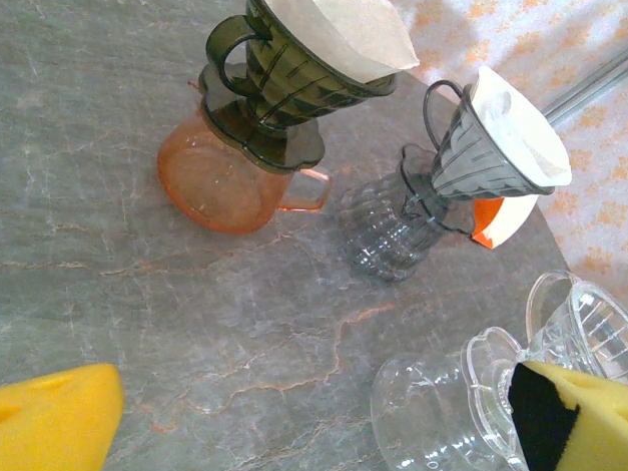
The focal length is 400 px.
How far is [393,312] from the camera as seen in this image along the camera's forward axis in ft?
1.280

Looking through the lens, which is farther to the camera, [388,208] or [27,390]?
[388,208]

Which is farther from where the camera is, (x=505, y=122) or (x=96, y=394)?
(x=505, y=122)

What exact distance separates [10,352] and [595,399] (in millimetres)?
245

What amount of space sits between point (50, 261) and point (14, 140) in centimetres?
8.9

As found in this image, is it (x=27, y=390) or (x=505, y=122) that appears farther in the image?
(x=505, y=122)

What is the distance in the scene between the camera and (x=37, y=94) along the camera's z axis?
0.913 ft

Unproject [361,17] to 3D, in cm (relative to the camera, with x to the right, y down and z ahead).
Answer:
(2.4, -11.3, 20.5)

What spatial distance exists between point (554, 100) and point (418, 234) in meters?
0.765

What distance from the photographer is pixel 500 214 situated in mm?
537

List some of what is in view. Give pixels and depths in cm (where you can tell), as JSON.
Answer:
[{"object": "ribbed grey server", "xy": [387, 236], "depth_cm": 35.5}, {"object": "clear glass server", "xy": [425, 423]}]

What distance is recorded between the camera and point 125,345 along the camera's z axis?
9.14 inches

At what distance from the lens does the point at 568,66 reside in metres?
0.810

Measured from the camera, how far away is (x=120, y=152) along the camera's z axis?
0.295 metres

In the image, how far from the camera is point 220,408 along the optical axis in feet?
0.809

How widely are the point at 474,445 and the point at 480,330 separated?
21.2cm

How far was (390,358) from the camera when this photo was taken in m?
0.355

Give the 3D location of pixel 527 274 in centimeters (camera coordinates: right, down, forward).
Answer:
(34.0, 6.1, 62.8)
